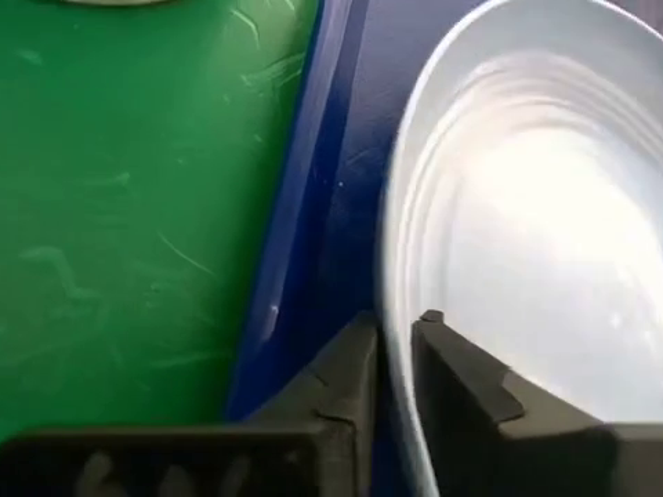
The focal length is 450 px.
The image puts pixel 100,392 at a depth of 4.4 inches.
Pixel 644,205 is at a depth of 7.2 inches.
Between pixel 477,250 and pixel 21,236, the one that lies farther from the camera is pixel 477,250.
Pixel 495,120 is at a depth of 6.3 inches.
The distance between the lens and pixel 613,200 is 7.0 inches.
